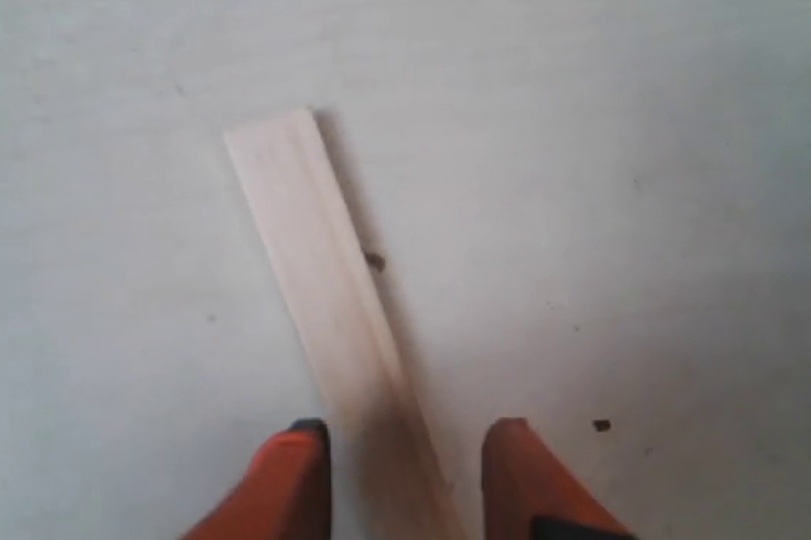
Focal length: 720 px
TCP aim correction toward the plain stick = Left 0.012 meters and up 0.001 meters
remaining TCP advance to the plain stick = 0.033 meters
